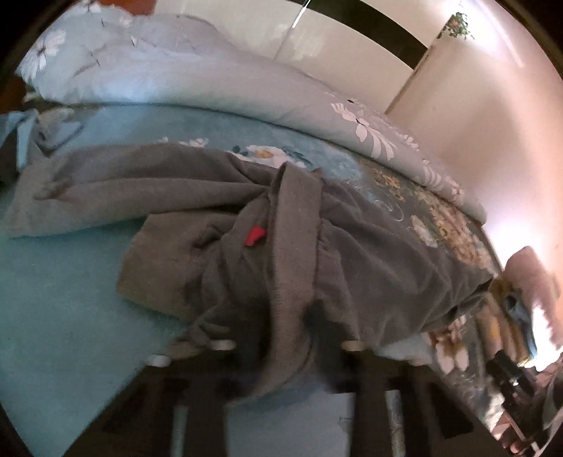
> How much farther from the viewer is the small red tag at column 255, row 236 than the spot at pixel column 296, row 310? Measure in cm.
3
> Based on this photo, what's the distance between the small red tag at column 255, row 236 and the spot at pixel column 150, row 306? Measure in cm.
9
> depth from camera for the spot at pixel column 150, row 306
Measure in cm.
13
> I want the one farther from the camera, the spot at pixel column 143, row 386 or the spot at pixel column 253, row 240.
spot at pixel column 253, row 240
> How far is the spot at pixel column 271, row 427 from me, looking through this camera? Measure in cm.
11
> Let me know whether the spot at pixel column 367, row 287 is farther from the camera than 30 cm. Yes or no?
no
